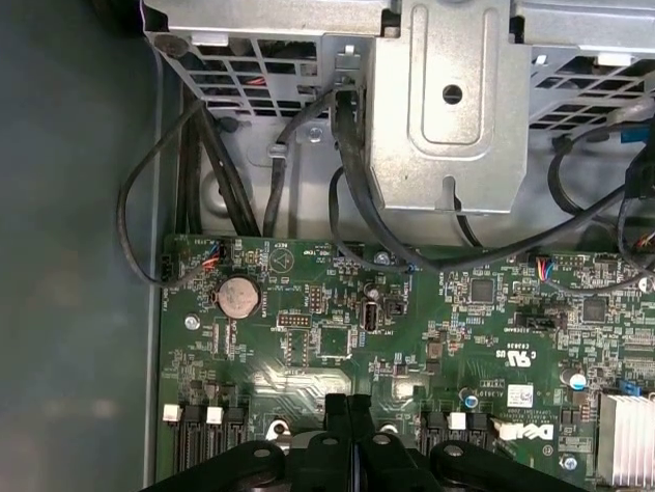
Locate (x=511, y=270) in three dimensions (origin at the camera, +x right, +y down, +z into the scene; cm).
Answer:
(9.3, 1.2, 20.9)

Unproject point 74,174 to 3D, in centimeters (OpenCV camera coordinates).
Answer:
(-8.4, -2.3, 13.4)

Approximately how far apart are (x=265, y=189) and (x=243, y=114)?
40 mm

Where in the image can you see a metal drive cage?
(452, 101)

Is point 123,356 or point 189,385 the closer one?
point 123,356

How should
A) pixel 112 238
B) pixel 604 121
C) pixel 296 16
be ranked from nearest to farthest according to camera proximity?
pixel 296 16 < pixel 112 238 < pixel 604 121

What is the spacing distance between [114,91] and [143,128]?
0.091 feet

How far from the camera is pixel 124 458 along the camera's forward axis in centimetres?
18.0

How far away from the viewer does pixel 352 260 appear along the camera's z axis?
0.660ft

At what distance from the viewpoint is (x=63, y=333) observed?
13.2 cm

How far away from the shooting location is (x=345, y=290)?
20.8cm

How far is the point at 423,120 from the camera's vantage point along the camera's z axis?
0.414 ft

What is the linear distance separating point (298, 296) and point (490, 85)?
128 millimetres

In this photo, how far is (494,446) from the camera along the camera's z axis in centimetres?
19.7

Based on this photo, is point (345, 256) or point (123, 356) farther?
point (345, 256)

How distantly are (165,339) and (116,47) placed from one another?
134 mm

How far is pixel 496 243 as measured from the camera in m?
0.222

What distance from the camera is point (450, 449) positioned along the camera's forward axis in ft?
0.350
